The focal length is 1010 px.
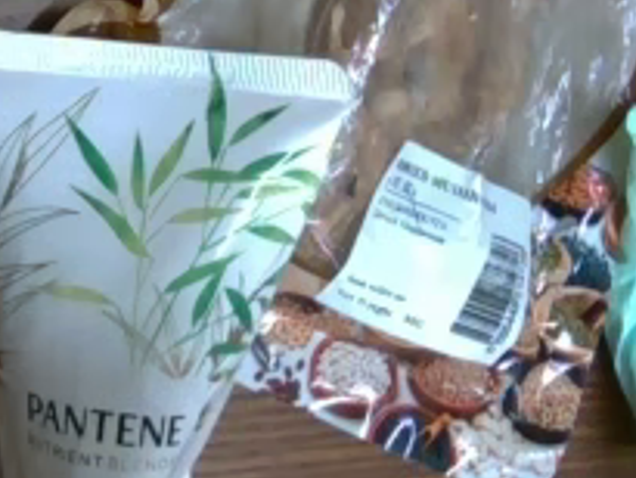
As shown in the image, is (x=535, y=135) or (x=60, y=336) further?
(x=535, y=135)

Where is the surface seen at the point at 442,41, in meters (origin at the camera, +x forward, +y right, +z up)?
(0.223, 0.026, 0.042)

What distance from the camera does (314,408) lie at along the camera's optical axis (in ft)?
0.752

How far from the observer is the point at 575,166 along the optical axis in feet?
0.805

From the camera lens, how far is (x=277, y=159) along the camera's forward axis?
0.665 ft

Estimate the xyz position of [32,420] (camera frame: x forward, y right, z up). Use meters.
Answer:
(0.199, -0.057, -0.037)

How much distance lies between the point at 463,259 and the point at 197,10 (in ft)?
0.262

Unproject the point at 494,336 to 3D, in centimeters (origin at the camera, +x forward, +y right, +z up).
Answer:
(24.0, 3.8, -2.1)

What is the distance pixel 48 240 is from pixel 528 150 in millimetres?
110

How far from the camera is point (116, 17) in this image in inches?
7.98

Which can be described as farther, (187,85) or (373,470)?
(373,470)

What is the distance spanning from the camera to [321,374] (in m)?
0.227

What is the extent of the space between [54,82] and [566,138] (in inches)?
4.65

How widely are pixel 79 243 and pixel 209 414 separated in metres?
0.046

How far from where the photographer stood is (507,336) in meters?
0.242

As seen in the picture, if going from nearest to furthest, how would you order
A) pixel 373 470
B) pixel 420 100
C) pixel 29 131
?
pixel 29 131 < pixel 420 100 < pixel 373 470

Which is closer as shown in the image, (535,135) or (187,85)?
(187,85)

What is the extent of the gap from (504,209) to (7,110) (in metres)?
0.111

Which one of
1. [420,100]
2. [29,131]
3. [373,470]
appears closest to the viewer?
[29,131]

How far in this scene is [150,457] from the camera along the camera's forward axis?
20.2 centimetres

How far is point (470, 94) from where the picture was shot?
229 millimetres

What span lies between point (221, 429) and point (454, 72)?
0.102m

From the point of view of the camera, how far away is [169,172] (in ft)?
0.643
